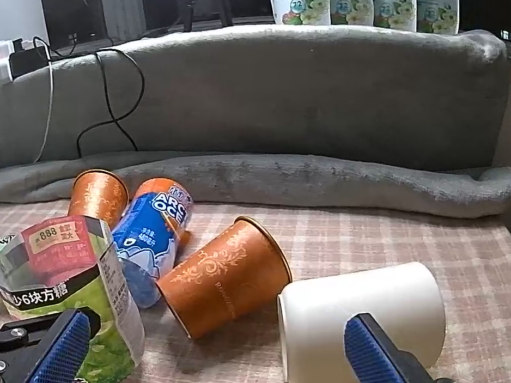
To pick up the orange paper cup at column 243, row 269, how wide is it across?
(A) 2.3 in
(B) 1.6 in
(A) 2.3 in

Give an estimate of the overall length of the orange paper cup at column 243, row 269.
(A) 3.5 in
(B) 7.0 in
(A) 3.5 in

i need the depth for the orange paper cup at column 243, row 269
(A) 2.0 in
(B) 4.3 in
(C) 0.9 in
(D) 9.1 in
(D) 9.1 in

